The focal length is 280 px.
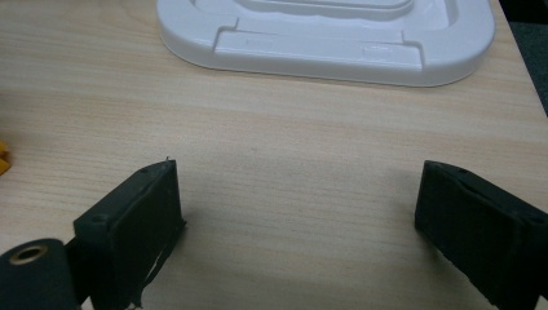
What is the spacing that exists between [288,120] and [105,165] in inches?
2.97

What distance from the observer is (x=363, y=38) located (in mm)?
136

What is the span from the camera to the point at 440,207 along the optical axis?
0.253 ft

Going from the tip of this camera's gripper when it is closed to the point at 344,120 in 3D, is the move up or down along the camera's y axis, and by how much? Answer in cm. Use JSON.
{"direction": "up", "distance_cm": 2.1}

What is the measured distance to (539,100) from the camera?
12.5 centimetres

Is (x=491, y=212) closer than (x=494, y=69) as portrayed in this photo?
Yes

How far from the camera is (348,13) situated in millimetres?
142

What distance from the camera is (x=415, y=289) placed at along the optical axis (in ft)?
0.289

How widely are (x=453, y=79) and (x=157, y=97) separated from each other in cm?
13.4

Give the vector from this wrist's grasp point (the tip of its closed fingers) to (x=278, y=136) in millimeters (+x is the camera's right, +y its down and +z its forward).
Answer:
(-7, -14, 4)

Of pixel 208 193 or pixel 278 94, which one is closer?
pixel 208 193

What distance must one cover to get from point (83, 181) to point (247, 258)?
0.070 meters

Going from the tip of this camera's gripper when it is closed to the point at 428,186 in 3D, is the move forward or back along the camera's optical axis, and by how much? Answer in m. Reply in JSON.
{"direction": "back", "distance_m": 0.031}

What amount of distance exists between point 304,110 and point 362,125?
26 millimetres

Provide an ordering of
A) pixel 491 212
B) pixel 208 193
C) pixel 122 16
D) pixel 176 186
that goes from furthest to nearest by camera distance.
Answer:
pixel 122 16
pixel 208 193
pixel 176 186
pixel 491 212

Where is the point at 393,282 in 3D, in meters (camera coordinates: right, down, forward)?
(0.038, 0.041, 0.089)

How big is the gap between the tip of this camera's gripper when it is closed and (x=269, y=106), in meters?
0.032

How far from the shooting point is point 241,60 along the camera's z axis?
12.8cm

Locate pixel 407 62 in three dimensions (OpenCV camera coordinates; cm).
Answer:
(5.8, -4.0, 12.2)

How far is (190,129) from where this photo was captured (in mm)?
118

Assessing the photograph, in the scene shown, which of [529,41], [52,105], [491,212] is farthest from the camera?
[529,41]

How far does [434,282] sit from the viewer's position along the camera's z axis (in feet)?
0.293

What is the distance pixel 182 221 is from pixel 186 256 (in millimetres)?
12

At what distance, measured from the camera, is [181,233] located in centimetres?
9.7

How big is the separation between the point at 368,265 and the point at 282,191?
0.125ft

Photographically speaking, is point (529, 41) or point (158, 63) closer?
point (158, 63)

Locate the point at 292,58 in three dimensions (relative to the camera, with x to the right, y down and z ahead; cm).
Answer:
(0.9, -4.3, 12.4)
